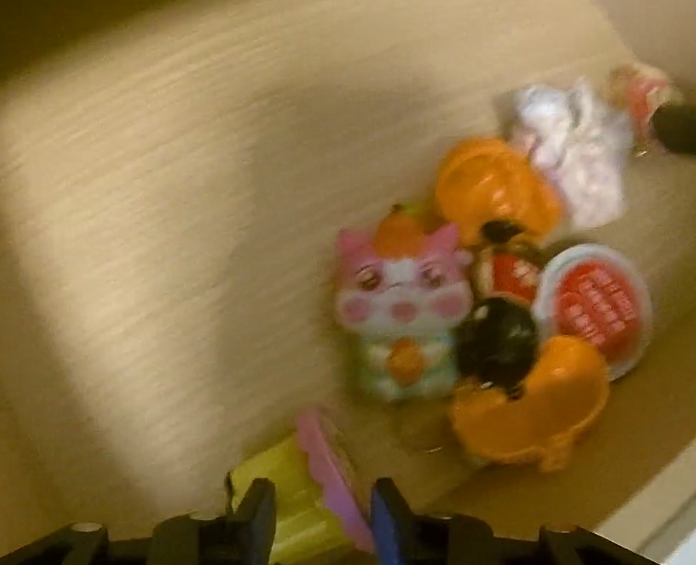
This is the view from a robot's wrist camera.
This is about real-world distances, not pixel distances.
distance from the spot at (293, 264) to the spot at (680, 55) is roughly 24 centimeters
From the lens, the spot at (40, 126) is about 19 centimeters away.
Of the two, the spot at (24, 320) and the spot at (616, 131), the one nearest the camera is the spot at (24, 320).
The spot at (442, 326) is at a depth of 18 centimeters.
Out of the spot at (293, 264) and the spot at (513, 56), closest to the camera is the spot at (293, 264).
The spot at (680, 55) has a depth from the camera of 24 centimeters.
